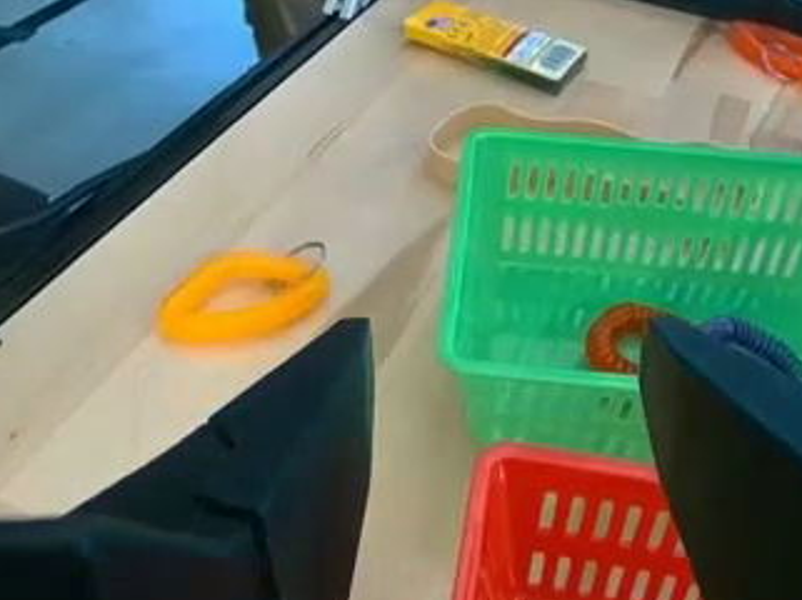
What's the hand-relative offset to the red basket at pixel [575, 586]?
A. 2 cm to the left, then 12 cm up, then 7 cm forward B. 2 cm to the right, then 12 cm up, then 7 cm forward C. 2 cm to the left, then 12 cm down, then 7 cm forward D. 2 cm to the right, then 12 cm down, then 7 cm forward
D
